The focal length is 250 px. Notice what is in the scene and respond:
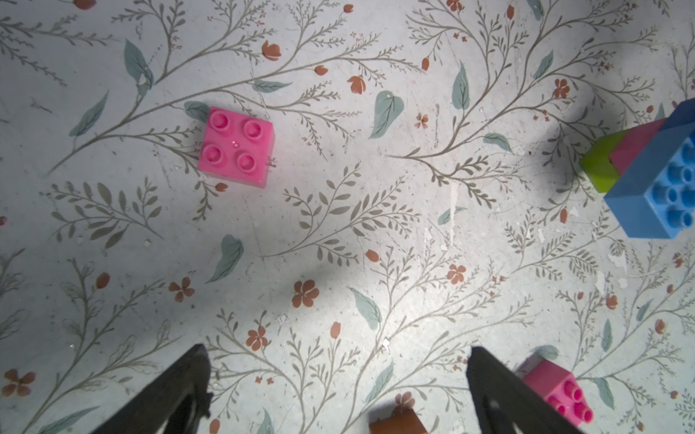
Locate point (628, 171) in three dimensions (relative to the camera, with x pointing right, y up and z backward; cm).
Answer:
(16.8, 2.6, -15.0)

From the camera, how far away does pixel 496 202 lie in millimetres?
183

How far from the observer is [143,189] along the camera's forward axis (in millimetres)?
137

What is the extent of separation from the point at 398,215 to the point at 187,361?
0.428ft

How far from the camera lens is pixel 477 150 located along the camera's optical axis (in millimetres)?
181

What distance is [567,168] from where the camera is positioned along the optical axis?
0.649 feet

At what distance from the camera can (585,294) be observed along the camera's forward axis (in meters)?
0.198

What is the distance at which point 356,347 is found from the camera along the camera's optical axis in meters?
0.159

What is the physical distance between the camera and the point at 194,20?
0.145m

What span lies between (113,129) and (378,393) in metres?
0.212

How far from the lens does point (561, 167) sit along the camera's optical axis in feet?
0.645

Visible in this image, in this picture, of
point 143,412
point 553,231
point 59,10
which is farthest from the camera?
point 553,231

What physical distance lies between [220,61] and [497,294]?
0.232 metres

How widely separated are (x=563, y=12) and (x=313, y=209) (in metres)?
0.250

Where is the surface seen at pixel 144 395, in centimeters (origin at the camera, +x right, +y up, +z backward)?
(-5.6, -4.6, -6.8)

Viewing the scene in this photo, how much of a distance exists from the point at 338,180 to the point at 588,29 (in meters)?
0.242

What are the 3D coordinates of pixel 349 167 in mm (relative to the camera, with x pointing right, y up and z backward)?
(2, 30, -161)

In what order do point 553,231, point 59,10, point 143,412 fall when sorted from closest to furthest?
1. point 143,412
2. point 59,10
3. point 553,231

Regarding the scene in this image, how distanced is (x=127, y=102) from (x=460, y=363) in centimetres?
25.5

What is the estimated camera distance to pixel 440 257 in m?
0.173

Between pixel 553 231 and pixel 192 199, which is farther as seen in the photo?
pixel 553 231

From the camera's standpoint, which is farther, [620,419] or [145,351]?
[620,419]

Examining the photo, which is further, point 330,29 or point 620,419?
point 620,419
